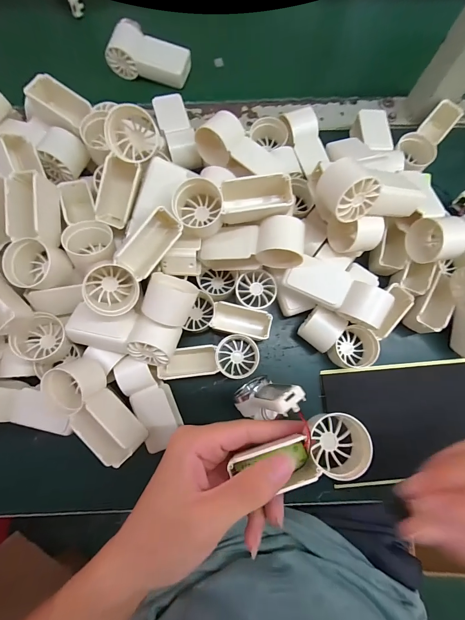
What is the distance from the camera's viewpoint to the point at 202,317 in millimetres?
314

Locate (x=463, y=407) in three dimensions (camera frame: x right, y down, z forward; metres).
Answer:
(0.267, 0.113, 0.352)

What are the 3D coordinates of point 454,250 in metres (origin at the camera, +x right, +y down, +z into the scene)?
(0.190, -0.051, 0.261)

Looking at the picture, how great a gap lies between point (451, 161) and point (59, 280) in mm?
439

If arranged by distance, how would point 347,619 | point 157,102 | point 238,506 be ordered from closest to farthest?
point 238,506 < point 347,619 < point 157,102

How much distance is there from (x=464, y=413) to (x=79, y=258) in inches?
17.34

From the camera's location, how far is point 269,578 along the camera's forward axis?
30.0 cm

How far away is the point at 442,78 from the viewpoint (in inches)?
12.30

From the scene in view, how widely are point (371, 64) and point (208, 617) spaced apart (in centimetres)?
100.0

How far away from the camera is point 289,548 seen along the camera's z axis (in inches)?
13.09

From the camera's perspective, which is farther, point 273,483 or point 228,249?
point 228,249

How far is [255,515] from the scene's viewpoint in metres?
0.201

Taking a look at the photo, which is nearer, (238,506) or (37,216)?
(238,506)

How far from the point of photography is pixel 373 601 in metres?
0.301

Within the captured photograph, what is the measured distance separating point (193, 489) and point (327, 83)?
91.8 centimetres

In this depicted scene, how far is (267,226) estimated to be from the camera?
255mm

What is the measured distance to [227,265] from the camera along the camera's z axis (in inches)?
11.38

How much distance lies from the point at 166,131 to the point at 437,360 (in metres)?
0.372

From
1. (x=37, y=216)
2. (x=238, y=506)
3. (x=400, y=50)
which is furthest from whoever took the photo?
(x=400, y=50)

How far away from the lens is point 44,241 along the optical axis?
9.63 inches

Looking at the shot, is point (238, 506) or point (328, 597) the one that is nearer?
point (238, 506)

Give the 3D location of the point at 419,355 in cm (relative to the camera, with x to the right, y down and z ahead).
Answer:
(19.2, 4.6, 31.2)
